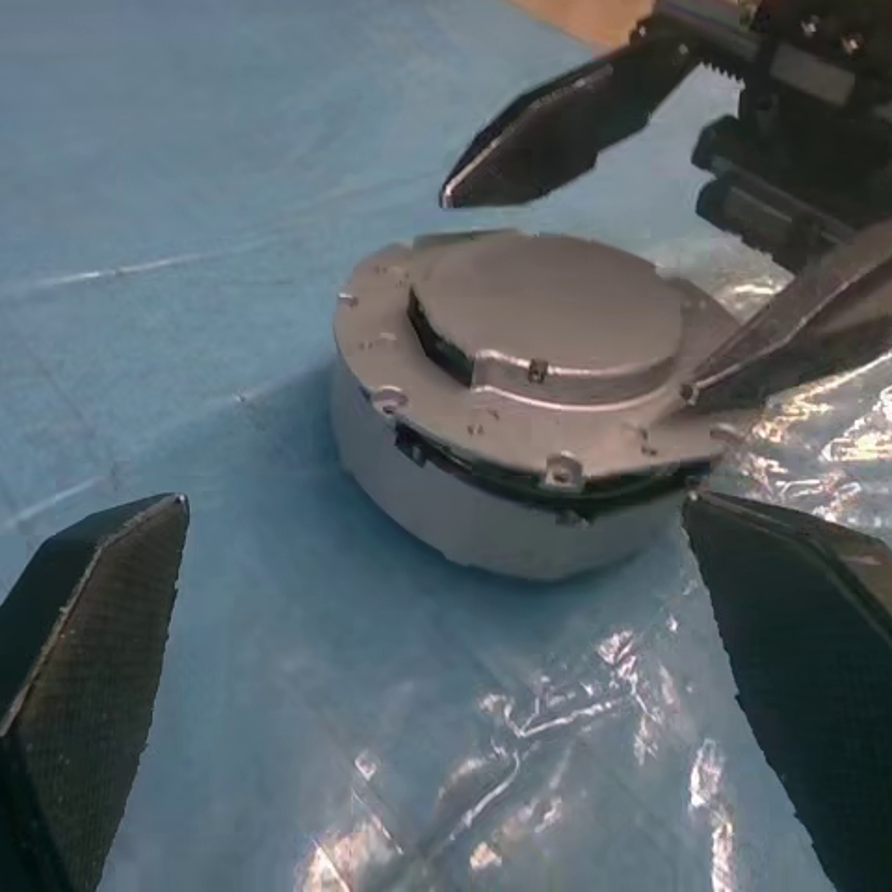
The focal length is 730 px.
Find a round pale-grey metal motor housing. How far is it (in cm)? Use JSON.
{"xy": [511, 363], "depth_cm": 14.2}
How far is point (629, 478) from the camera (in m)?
0.137
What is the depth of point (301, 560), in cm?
15.6
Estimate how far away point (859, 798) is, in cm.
6.8
